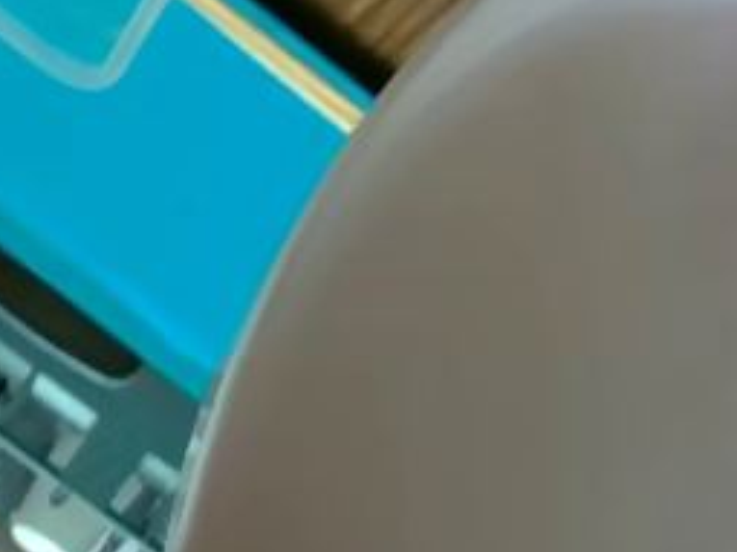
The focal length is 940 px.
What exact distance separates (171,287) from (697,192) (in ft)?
1.25

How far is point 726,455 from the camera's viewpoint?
0.507ft

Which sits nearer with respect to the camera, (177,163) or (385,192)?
(385,192)

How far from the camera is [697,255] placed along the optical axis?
0.494ft

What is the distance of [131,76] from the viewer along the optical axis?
37.9cm

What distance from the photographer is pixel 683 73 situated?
0.14m

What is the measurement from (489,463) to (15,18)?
6.50 inches

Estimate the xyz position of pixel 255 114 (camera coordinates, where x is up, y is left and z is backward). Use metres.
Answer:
(0.062, 0.044, -0.359)

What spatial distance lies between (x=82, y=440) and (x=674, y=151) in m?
0.48

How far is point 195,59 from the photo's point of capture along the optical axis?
13.88 inches

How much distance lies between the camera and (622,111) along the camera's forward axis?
14.0 cm

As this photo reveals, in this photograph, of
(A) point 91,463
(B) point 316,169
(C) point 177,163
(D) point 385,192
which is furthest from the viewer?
(A) point 91,463

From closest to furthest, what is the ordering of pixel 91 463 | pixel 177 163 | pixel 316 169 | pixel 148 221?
pixel 316 169 < pixel 177 163 < pixel 148 221 < pixel 91 463

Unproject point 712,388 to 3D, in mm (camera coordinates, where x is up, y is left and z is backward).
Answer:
(-17, -50, -153)

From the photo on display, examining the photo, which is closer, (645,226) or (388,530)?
(388,530)

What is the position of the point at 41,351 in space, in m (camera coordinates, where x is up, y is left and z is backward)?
(-0.047, 0.206, -0.568)

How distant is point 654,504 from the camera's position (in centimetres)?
14.7

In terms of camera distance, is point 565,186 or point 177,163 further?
point 177,163

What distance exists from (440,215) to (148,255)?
0.38m

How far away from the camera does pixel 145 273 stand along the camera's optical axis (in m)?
0.50

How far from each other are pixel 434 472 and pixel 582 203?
0.04 metres

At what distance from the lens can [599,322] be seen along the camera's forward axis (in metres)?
0.14

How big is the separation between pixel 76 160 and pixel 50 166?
27 millimetres
